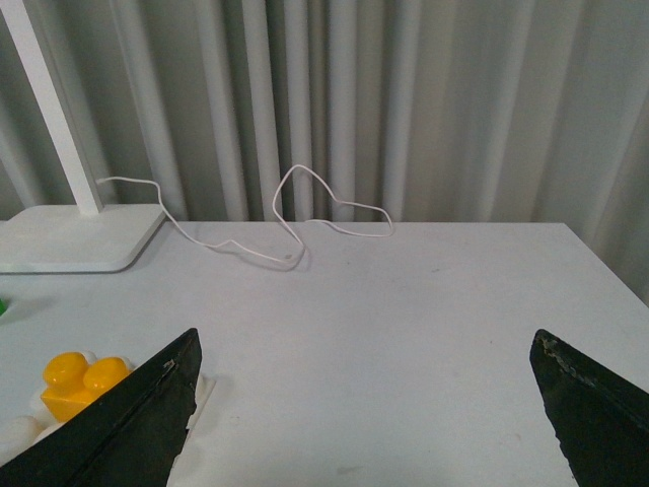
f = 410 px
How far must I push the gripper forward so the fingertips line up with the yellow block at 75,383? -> 4.8 inches
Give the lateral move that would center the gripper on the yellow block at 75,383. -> 7.3 inches to the left
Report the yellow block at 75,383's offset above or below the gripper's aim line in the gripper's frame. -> 6.1 inches down
